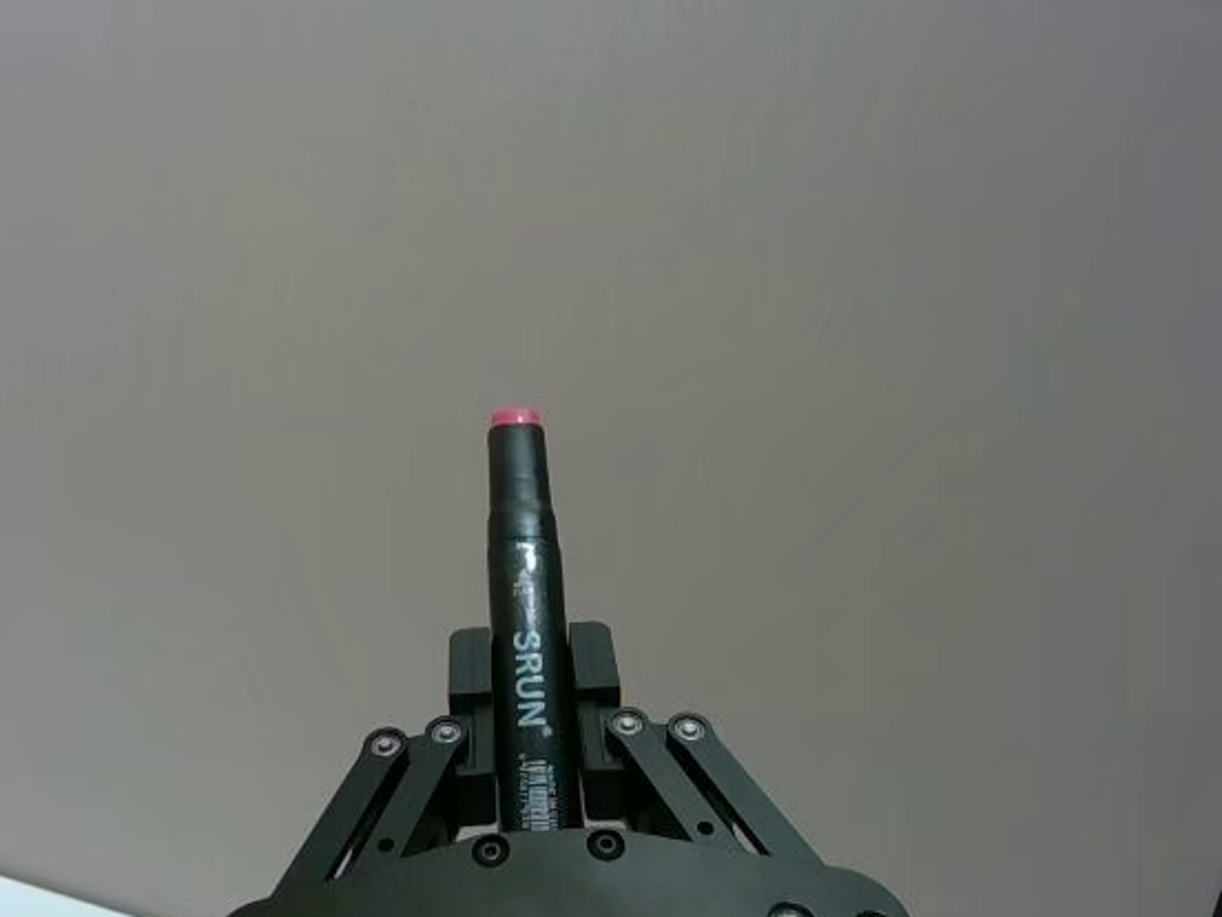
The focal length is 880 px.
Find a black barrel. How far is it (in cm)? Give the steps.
Location: (521, 552)
Opposite edges: (490, 621), (565, 617)
Span in pixels = sqrt((565 - 490)^2 + (621 - 617)^2) = 75 px
Actual span: about 1.3 cm
Depth = focal length * actual span / span in pixels = 880 * 1.3 / 75 = 15.3 cm
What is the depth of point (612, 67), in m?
0.267
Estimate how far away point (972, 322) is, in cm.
25.7
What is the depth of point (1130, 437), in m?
0.253
